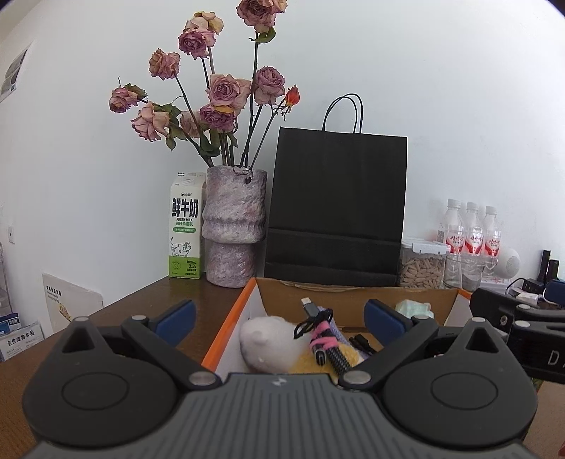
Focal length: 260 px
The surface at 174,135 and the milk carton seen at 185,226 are 19.4 cm apart.
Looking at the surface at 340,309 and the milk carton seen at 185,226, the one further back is the milk carton seen at 185,226.
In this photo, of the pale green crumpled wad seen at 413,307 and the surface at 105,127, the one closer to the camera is the pale green crumpled wad seen at 413,307.
